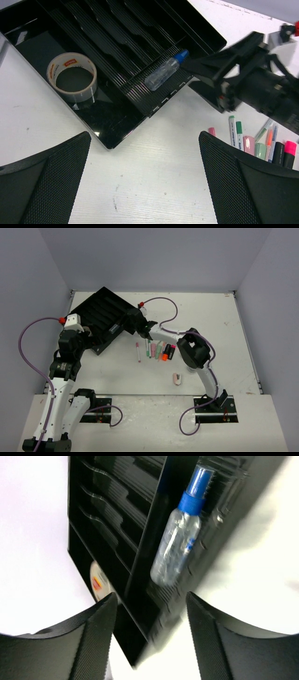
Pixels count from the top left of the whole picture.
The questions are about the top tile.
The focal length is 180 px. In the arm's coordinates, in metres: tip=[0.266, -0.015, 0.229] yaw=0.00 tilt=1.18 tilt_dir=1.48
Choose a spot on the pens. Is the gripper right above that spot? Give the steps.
Pens: pixel (248, 144)
Spot straight below the gripper: (121, 161)
Error right in the picture ≈ 0.286 m
Error up in the picture ≈ 0.042 m
Picture right, in the arm's axes = (cos(yaw), sin(yaw)) = (cos(0.00), sin(0.00)) = (1.000, 0.000)
Picture up, in the arm's axes = (-sin(yaw), cos(yaw)) = (0.000, 1.000)
Move = error right * picture right + error up * picture up = 0.286 * (1.000, 0.000) + 0.042 * (0.000, 1.000) = (0.286, 0.042) m
Goal = tip + move = (0.266, -0.015) + (0.286, 0.042) = (0.552, 0.027) m
Distance to move = sqrt(0.286^2 + 0.042^2) = 0.289 m
Lined up (within 0.02 m)? 0.289 >= 0.02, so no
